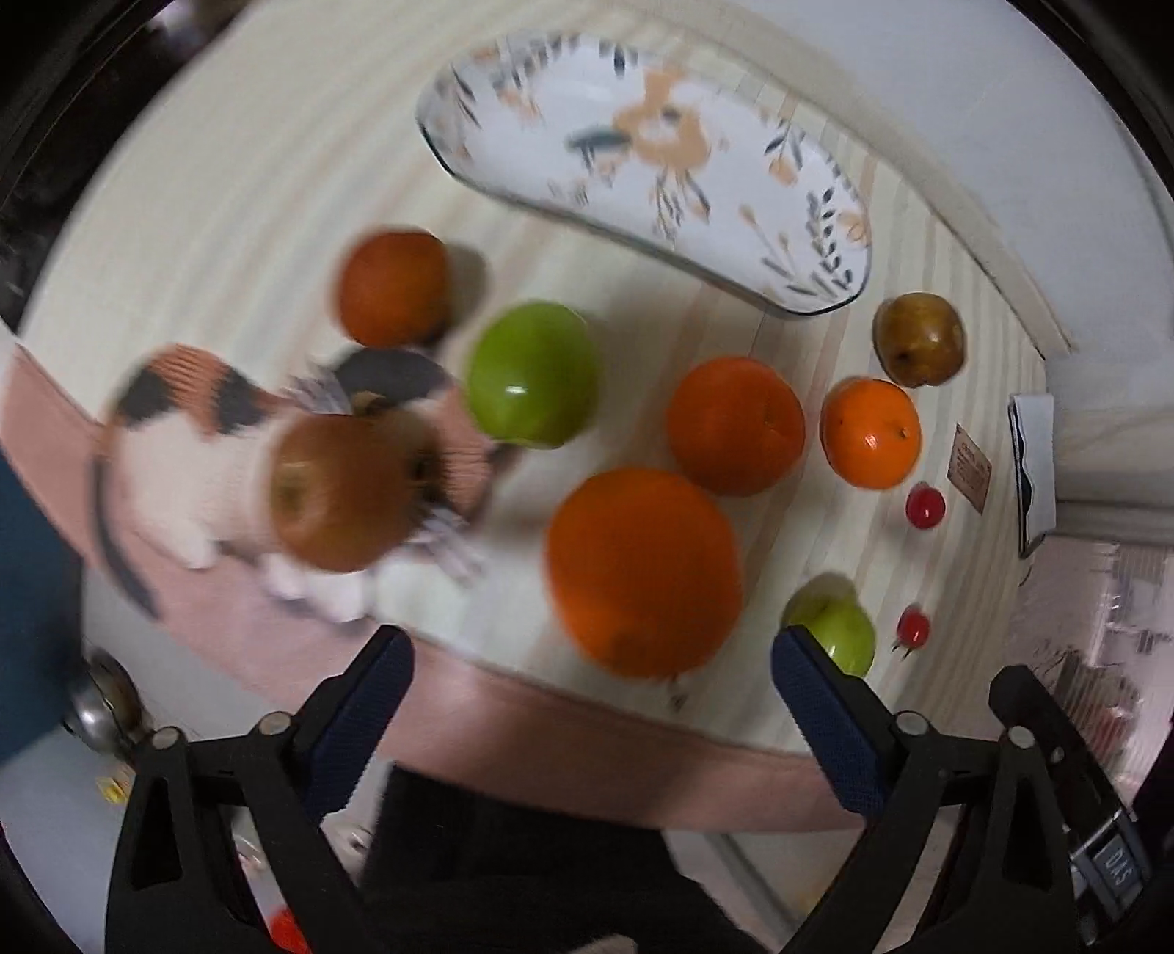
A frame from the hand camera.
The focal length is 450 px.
Which one is less deep in the scene, the brown apple at pixel x=338, y=496 or the empty floral oval plate?
the brown apple
How far off is the empty floral oval plate at pixel x=661, y=169 from the green apple at pixel x=533, y=375?
149 mm
Any idea how wide the green apple at pixel x=533, y=375 is?
51 mm
